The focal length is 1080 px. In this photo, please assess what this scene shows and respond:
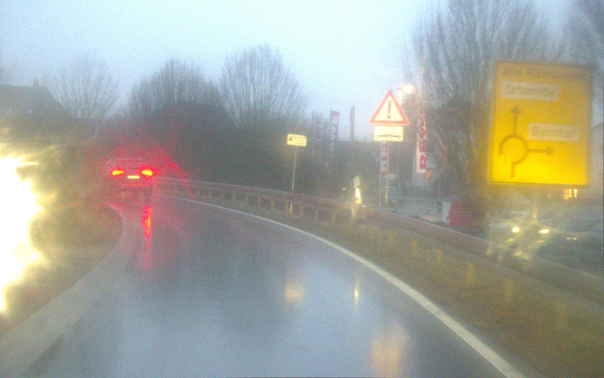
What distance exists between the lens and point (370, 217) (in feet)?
71.1

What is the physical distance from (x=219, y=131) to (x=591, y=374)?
41466 mm

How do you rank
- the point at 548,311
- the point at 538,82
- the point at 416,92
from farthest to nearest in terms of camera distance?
the point at 416,92
the point at 538,82
the point at 548,311

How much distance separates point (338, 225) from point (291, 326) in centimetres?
1157

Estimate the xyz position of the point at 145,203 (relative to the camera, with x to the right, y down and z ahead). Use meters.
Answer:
(-6.34, 0.77, 44.26)

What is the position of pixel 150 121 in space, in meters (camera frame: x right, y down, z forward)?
(-8.33, -3.50, 60.06)

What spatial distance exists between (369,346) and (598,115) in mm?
8813

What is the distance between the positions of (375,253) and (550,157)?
4878 millimetres

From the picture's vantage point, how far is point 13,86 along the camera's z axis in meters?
7.73

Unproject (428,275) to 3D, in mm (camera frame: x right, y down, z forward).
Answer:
(1866, 1299, 15623)

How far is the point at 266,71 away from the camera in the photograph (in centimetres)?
5019

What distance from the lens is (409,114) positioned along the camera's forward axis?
22.2m

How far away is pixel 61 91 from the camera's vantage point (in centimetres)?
2283

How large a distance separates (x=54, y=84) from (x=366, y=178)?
6936mm

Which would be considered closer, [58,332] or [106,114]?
[58,332]

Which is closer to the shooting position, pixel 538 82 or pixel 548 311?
pixel 548 311

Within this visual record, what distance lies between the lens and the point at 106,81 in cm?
2297

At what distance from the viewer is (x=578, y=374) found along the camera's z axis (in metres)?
8.31

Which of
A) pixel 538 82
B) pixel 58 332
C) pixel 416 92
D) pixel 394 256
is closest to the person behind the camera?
pixel 58 332

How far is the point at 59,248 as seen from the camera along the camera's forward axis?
50.8ft

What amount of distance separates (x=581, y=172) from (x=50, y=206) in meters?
7.56

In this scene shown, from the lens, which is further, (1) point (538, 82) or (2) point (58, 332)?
(1) point (538, 82)

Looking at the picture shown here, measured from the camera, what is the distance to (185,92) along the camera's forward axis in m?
58.9
